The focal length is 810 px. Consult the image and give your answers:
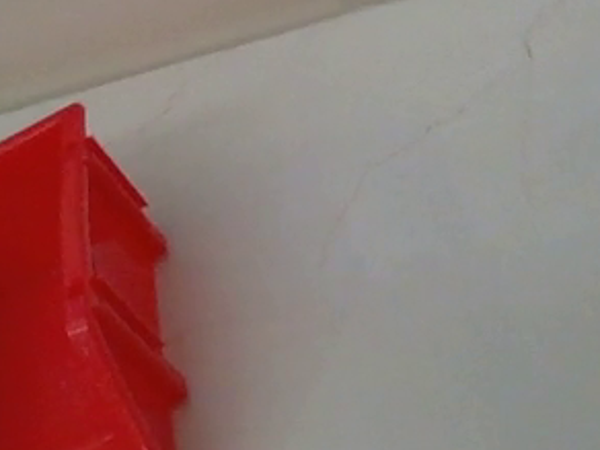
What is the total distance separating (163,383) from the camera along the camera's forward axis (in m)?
0.323

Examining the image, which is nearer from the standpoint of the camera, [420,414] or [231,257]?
[420,414]

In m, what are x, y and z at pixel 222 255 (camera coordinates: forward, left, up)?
(0.388, 0.036, -0.015)

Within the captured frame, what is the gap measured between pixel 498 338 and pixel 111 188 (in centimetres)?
17.8

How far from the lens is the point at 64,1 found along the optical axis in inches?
20.84

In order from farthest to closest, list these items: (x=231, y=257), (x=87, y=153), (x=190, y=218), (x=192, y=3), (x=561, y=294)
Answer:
(x=192, y=3)
(x=190, y=218)
(x=231, y=257)
(x=87, y=153)
(x=561, y=294)

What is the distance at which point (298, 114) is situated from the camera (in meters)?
0.434

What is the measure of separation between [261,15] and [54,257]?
0.206 metres

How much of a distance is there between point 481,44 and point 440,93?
38mm

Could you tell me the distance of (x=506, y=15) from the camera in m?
0.415

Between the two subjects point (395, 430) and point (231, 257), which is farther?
point (231, 257)

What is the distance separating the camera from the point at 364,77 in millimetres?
430

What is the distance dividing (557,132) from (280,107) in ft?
0.514

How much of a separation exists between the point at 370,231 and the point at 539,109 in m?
0.095

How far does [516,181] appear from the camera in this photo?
341 millimetres

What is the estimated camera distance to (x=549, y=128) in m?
0.353

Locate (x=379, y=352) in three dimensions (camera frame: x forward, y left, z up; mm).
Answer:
(316, -31, -50)

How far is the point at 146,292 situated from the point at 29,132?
89 mm

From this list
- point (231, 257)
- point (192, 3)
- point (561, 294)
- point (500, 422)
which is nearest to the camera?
point (500, 422)

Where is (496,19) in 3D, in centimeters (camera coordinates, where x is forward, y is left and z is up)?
(41.6, -10.3, 10.8)

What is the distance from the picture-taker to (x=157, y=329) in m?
0.370

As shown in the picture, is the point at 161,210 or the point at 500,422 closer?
the point at 500,422

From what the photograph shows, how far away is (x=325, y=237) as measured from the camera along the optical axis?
0.367m
